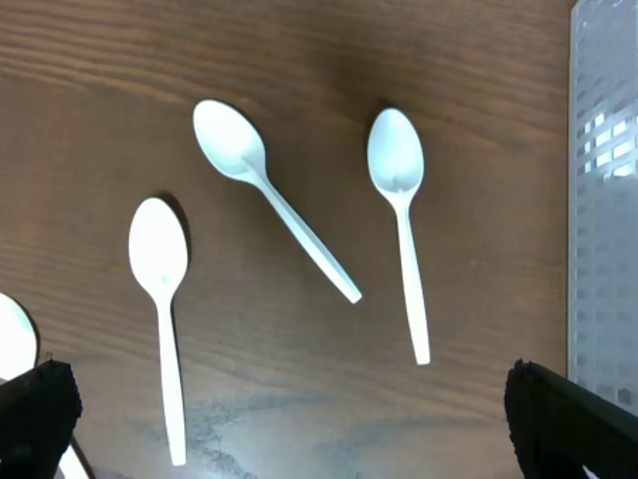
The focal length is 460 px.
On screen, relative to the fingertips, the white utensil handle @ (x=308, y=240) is higher.
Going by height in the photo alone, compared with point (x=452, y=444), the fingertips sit higher.
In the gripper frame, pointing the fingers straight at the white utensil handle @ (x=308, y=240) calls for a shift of 15 millimetres to the right and 73 millimetres down.
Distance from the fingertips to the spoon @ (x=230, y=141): 240 millimetres.
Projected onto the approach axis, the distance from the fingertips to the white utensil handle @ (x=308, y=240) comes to 203 millimetres.
